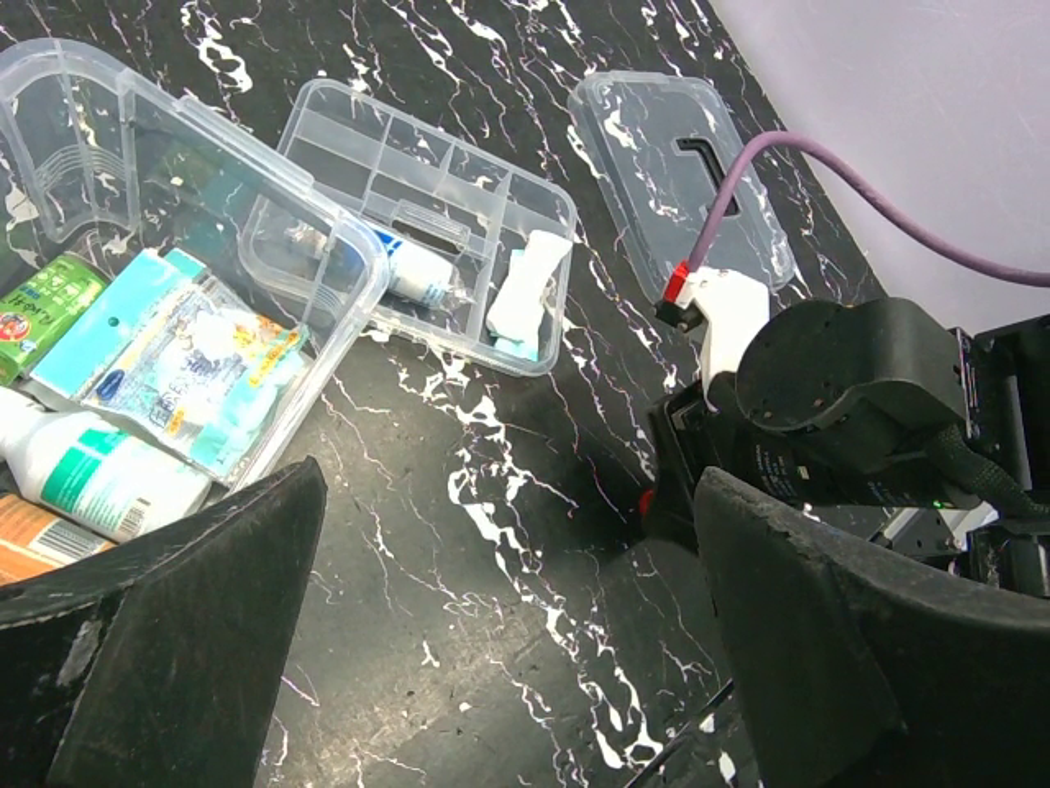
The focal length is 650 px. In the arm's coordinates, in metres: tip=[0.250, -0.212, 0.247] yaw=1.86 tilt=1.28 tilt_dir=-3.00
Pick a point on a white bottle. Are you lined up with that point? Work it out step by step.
White bottle: pixel (74, 463)
Going straight down, the gripper lands at: (314, 576)
Offset right in the picture ~ -0.113 m
Offset up in the picture ~ 0.036 m
Picture right, in the arm's axes = (cos(yaw), sin(yaw)) = (cos(1.86), sin(1.86)) = (-0.285, 0.958)
Picture up, in the arm's axes = (-sin(yaw), cos(yaw)) = (-0.958, -0.285)
Move = offset right * picture right + offset up * picture up = -0.113 * (-0.285, 0.958) + 0.036 * (-0.958, -0.285) = (-0.002, -0.119) m
Goal = tip + move = (0.250, -0.212) + (-0.002, -0.119) = (0.248, -0.331) m
Distance to move = sqrt((-0.002)**2 + (-0.119)**2) = 0.119 m
Lined up (within 0.02 m)? 0.119 >= 0.02, so no
